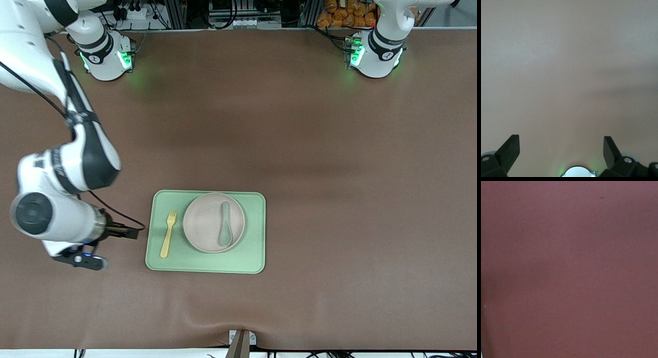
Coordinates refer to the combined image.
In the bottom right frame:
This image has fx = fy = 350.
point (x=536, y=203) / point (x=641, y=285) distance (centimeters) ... 13.4
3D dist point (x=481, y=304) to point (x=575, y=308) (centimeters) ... 9.5
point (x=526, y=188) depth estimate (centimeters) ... 31.8
